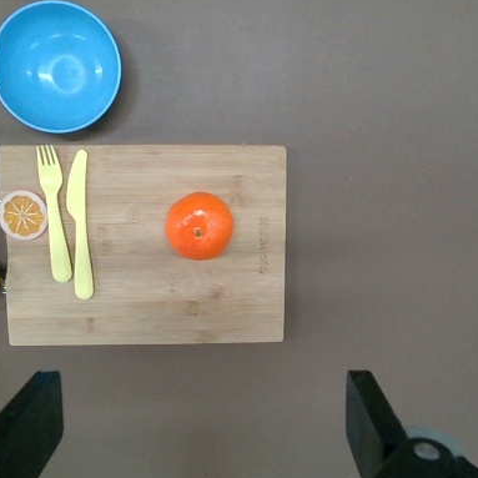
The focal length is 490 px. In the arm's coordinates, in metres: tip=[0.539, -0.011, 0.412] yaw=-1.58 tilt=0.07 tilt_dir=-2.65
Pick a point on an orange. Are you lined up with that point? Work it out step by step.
Orange: pixel (200, 224)
Where the gripper would land: (214, 205)
Error right in the picture ~ -0.016 m
Error up in the picture ~ -0.017 m
Picture right, in the arm's axes = (cos(yaw), sin(yaw)) = (cos(-1.58), sin(-1.58)) = (-0.009, -1.000)
Picture up, in the arm's axes = (-sin(yaw), cos(yaw)) = (1.000, -0.009)
Move = error right * picture right + error up * picture up = -0.016 * (-0.009, -1.000) + (-0.017) * (1.000, -0.009) = (-0.017, 0.016) m
New position = tip + move = (0.539, -0.011) + (-0.017, 0.016) = (0.522, 0.005) m
Distance to move = sqrt((-0.017)**2 + 0.016**2) = 0.023 m
Lined up (within 0.02 m)? 0.023 >= 0.02, so no
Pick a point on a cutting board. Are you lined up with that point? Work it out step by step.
Cutting board: pixel (155, 296)
Where the gripper would land: (214, 205)
Error right in the picture ~ -0.075 m
Error up in the picture ~ -0.115 m
Picture right, in the arm's axes = (cos(yaw), sin(yaw)) = (cos(-1.58), sin(-1.58)) = (-0.009, -1.000)
Picture up, in the arm's axes = (-sin(yaw), cos(yaw)) = (1.000, -0.009)
Move = error right * picture right + error up * picture up = -0.075 * (-0.009, -1.000) + (-0.115) * (1.000, -0.009) = (-0.114, 0.076) m
New position = tip + move = (0.539, -0.011) + (-0.114, 0.076) = (0.425, 0.065) m
Distance to move = sqrt((-0.114)**2 + 0.076**2) = 0.137 m
Lined up (within 0.02 m)? 0.137 >= 0.02, so no
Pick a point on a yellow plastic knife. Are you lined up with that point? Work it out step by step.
Yellow plastic knife: pixel (75, 194)
Where the gripper would land: (214, 205)
Error right in the picture ~ -0.159 m
Error up in the picture ~ 0.012 m
Picture right, in the arm's axes = (cos(yaw), sin(yaw)) = (cos(-1.58), sin(-1.58)) = (-0.009, -1.000)
Picture up, in the arm's axes = (-sin(yaw), cos(yaw)) = (1.000, -0.009)
Move = error right * picture right + error up * picture up = -0.159 * (-0.009, -1.000) + 0.012 * (1.000, -0.009) = (0.013, 0.159) m
New position = tip + move = (0.539, -0.011) + (0.013, 0.159) = (0.552, 0.148) m
Distance to move = sqrt(0.013**2 + 0.159**2) = 0.160 m
Lined up (within 0.02 m)? 0.160 >= 0.02, so no
